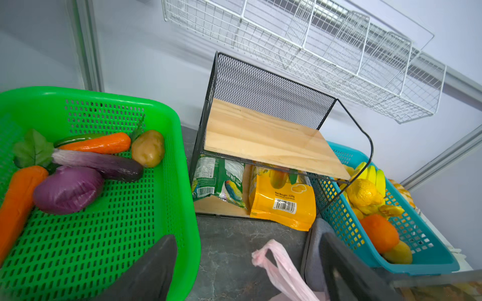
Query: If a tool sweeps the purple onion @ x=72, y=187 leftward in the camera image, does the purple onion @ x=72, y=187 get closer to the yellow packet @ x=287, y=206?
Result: No.
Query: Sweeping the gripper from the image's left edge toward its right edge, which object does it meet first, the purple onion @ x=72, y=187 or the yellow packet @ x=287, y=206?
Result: The purple onion.
